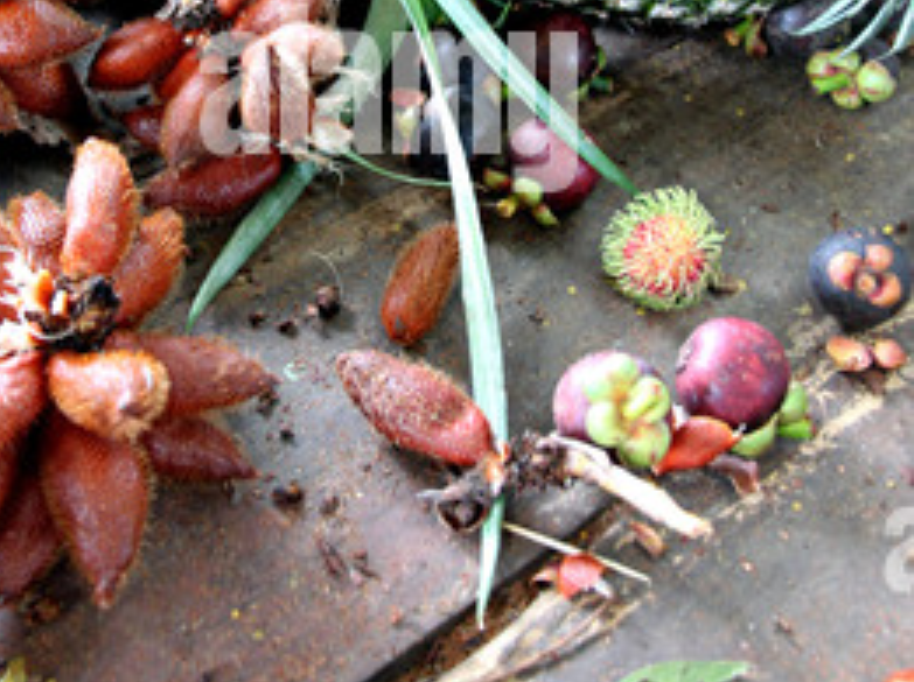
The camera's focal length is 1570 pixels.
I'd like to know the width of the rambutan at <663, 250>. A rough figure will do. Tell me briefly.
Maybe 2in.
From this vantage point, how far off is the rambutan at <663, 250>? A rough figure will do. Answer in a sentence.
I'd estimate 25in.
